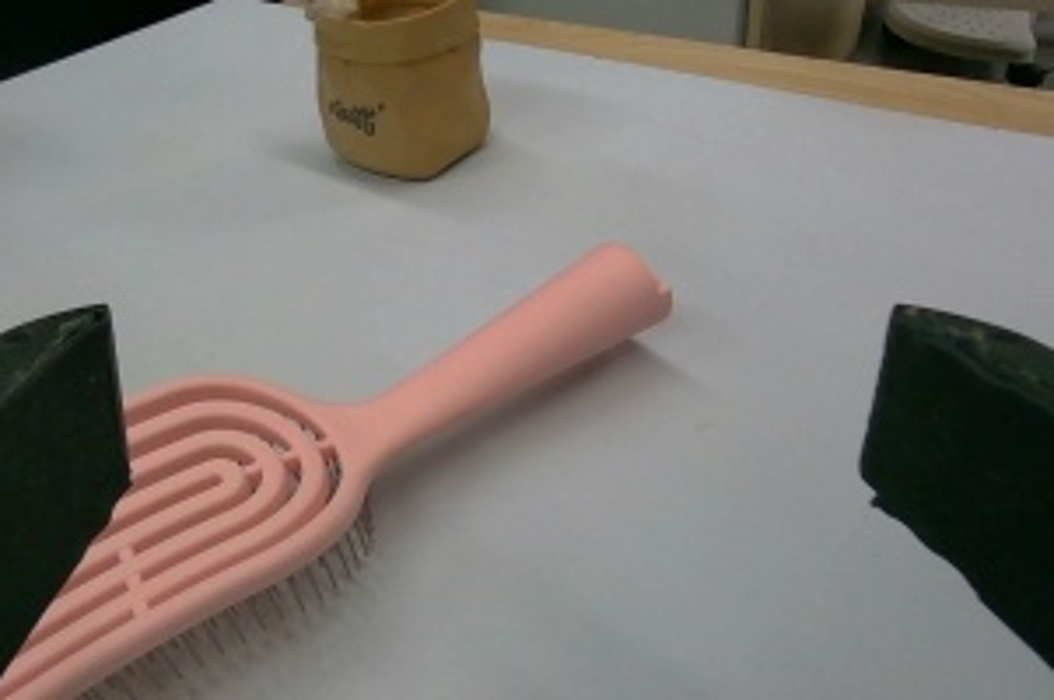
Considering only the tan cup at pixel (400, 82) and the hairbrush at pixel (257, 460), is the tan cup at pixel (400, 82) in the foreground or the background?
The background.

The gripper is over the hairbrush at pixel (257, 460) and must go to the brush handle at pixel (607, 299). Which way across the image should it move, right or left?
Right.

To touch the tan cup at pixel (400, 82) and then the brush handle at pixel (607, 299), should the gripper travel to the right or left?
Right.

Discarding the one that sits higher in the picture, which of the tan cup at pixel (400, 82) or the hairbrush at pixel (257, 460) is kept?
The hairbrush.

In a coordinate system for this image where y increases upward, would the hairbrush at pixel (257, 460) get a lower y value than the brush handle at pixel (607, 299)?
Yes.

